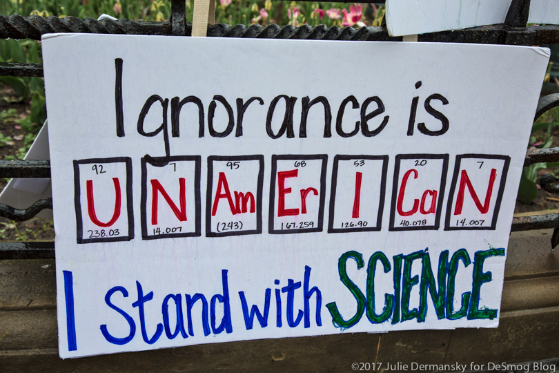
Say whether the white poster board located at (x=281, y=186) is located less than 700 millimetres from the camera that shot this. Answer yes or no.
no
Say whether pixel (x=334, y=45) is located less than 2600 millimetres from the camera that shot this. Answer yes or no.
yes
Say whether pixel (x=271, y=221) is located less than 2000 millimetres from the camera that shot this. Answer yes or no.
yes
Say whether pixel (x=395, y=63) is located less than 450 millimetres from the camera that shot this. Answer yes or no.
no
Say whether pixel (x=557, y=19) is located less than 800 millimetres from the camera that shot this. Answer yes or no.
no
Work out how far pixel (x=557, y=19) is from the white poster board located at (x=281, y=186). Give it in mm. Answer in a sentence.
It's about 555 millimetres.
